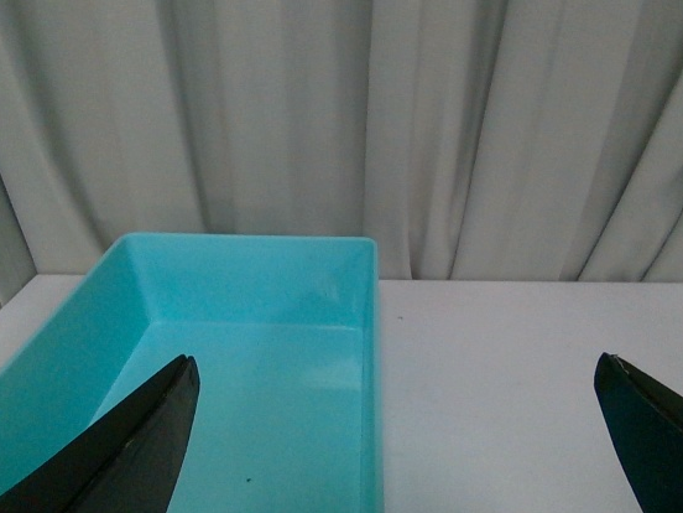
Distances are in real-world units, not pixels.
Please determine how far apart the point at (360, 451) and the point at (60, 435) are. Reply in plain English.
Best guess: 9 inches.

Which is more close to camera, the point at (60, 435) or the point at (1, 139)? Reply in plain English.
The point at (60, 435) sits closer.

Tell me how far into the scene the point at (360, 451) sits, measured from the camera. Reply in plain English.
The point at (360, 451) sits about 15 inches away.

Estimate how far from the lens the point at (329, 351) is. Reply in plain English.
Roughly 19 inches from the viewpoint.

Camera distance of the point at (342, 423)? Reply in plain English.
Its depth is about 16 inches.

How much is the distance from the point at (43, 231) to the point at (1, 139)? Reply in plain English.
My estimate is 4 inches.

